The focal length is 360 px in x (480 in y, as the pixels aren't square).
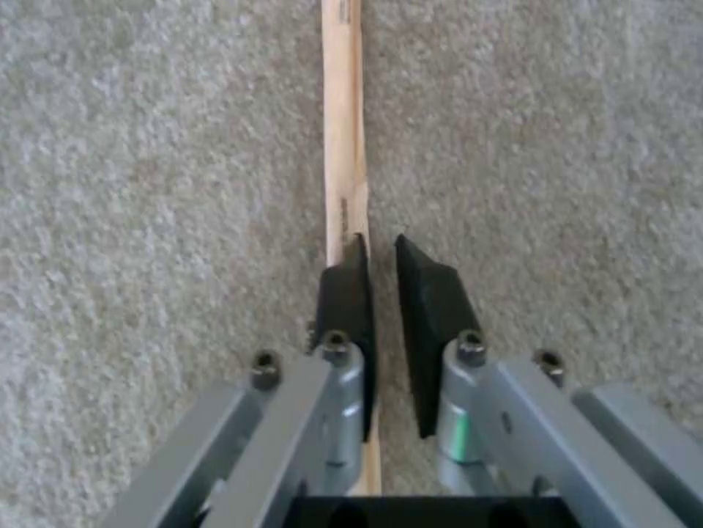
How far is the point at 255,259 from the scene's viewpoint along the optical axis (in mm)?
149

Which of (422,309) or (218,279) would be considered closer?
(422,309)

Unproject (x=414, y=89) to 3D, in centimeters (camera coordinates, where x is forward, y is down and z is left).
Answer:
(14.1, -5.1, -2.4)

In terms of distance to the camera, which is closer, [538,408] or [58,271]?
[538,408]

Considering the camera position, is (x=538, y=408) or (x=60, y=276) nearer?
(x=538, y=408)

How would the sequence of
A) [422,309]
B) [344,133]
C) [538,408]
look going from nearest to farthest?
[538,408] < [422,309] < [344,133]

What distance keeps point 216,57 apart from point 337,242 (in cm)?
8.3

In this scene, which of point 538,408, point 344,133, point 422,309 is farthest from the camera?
point 344,133

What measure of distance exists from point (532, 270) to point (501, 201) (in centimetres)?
2.2

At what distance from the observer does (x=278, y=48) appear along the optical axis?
0.496 ft

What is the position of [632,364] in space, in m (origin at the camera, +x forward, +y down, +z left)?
(0.124, 0.028, -0.099)

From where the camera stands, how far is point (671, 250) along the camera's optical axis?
0.404ft

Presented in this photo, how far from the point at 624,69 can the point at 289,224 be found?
5.22 inches

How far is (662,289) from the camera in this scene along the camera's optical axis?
123 millimetres

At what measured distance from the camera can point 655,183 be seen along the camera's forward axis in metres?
0.125

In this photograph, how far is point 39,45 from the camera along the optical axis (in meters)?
0.169

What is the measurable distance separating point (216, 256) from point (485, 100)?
0.119 m

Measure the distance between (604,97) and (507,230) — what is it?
0.163 feet

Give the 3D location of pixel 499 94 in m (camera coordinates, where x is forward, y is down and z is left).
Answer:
(0.135, -0.047, -0.056)

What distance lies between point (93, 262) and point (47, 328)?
1.28 inches

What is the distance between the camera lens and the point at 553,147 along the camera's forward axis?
13.1 cm

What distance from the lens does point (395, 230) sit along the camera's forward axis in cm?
14.1

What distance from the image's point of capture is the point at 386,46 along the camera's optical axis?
0.469 feet
